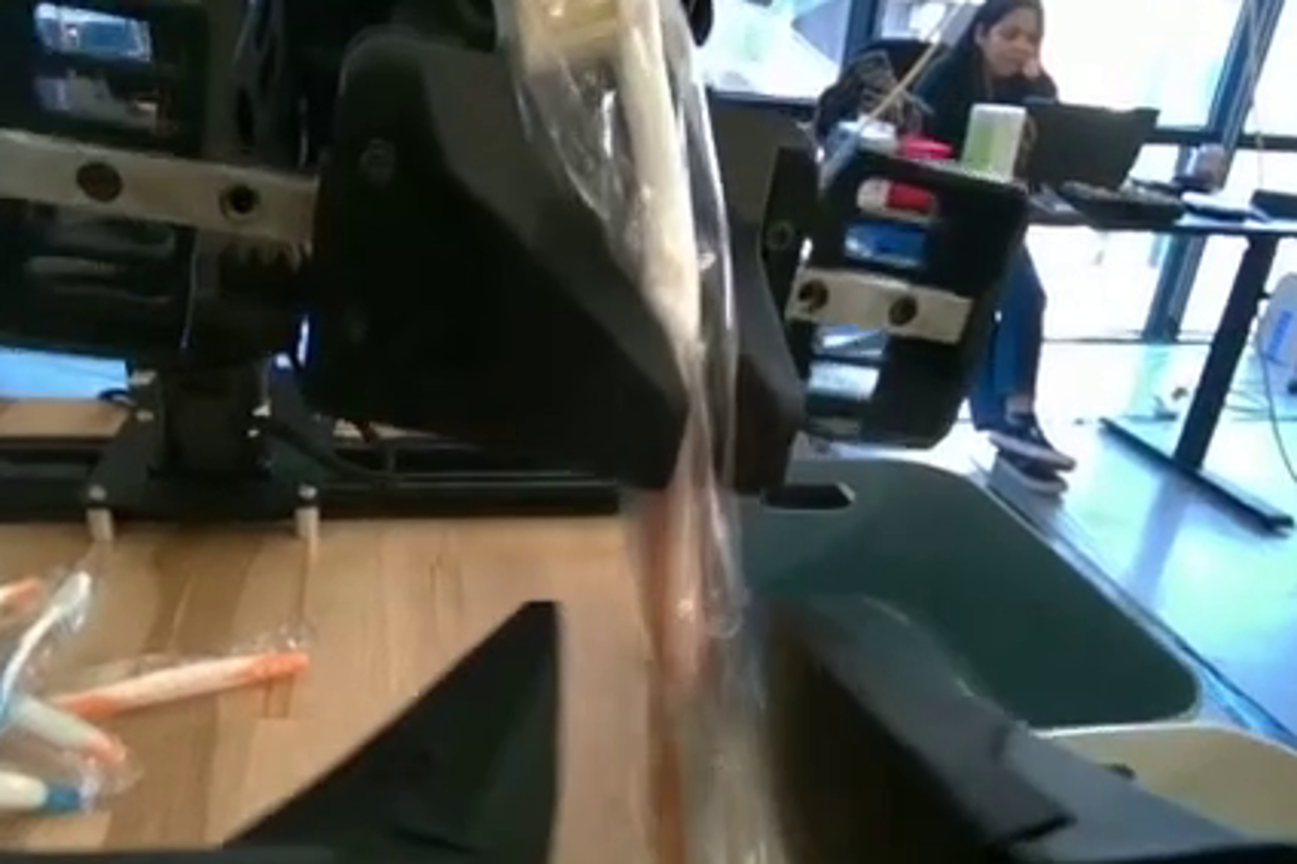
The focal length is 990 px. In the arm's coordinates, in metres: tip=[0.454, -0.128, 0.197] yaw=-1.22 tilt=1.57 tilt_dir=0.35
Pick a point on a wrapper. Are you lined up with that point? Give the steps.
Wrapper: at (675, 465)
Where the gripper would land if it went straight down: (680, 631)
Gap right in the image ≈ -0.003 m
Gap up in the image ≈ 0.001 m
Image right, in the arm's axes = (cos(yaw), sin(yaw)) = (cos(-1.22), sin(-1.22)) = (0.344, -0.939)
Image up, in the arm's axes = (-sin(yaw), cos(yaw)) = (0.939, 0.344)
Move = gap right * image right + gap up * image up = -0.003 * (0.344, -0.939) + 0.001 * (0.939, 0.344) = (0.000, 0.003) m
Goal = tip + move = (0.454, -0.128) + (0.000, 0.003) = (0.454, -0.125) m
Length of the move = sqrt(0.000^2 + 0.003^2) = 0.003 m
Lined up (within 0.02 m)? 0.003 < 0.02, so yes
